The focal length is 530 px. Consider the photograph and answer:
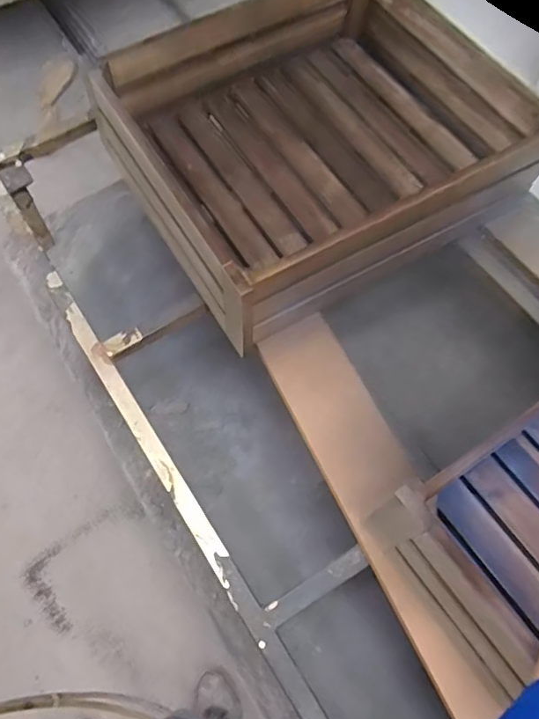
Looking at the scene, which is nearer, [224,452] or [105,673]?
[224,452]

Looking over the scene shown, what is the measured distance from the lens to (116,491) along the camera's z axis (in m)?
1.350

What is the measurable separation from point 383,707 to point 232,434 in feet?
1.723

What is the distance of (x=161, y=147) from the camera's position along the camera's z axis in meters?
0.949

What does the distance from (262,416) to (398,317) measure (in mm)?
350

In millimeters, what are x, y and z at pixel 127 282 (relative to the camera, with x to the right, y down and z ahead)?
(-318, -170, 1172)

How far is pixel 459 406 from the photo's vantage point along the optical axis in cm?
107.9

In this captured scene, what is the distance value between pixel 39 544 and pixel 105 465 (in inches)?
10.23

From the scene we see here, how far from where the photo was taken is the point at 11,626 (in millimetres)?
1206

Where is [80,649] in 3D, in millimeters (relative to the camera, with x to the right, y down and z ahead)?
(-459, 704, 1203)

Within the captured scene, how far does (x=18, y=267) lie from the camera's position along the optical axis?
120.3 centimetres

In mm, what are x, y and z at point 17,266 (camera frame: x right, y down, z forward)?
(-585, -214, 1204)

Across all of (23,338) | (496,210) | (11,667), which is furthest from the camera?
(23,338)

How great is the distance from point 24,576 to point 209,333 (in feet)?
2.631

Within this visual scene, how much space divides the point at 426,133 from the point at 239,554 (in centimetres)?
83.6

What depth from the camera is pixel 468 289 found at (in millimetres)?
1073

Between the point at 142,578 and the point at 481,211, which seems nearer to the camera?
the point at 481,211

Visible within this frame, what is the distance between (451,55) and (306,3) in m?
0.278

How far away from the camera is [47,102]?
194.4 centimetres

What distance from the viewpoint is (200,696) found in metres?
1.135

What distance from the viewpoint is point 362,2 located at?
1.026 meters

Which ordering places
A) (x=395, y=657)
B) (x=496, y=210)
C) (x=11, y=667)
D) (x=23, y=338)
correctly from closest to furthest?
(x=395, y=657) → (x=496, y=210) → (x=11, y=667) → (x=23, y=338)

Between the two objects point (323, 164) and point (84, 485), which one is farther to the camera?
point (84, 485)
